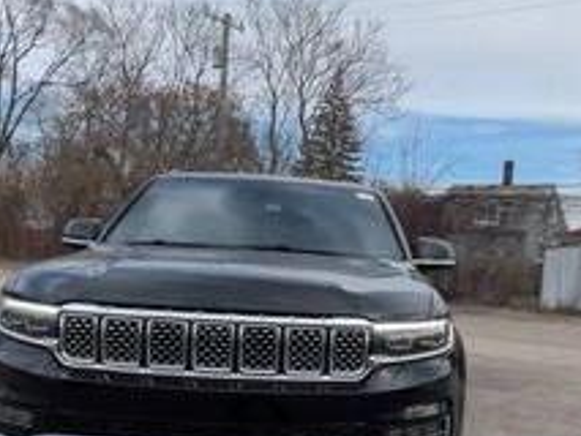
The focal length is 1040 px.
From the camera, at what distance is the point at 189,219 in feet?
17.6

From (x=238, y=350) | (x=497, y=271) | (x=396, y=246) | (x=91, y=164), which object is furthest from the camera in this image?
(x=91, y=164)

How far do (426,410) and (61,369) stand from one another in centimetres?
131

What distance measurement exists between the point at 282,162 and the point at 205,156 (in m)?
2.83

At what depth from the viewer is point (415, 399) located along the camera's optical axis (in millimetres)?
3693

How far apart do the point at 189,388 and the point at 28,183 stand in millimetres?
34351

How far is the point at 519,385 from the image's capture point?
10.2 m

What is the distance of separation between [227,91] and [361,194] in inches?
1161

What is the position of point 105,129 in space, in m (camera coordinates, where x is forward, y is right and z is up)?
(36.20, -6.28, 2.97)

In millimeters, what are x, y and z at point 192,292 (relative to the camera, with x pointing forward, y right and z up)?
(3714, -347, -270)

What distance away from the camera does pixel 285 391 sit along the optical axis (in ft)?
11.6

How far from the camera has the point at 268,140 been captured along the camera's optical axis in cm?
3586

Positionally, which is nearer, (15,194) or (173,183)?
(173,183)

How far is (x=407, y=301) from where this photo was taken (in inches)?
155

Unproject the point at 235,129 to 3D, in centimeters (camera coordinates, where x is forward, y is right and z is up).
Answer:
(3526, -179, 292)

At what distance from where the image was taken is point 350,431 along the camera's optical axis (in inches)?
140

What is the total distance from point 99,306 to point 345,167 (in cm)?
3047

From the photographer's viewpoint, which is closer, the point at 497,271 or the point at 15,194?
the point at 497,271

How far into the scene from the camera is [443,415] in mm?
3806

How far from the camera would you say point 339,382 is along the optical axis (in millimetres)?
3592

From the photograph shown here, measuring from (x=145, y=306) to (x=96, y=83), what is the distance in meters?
36.9

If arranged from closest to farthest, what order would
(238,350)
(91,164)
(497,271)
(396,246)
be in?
(238,350) → (396,246) → (497,271) → (91,164)

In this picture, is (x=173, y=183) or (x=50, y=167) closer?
(x=173, y=183)
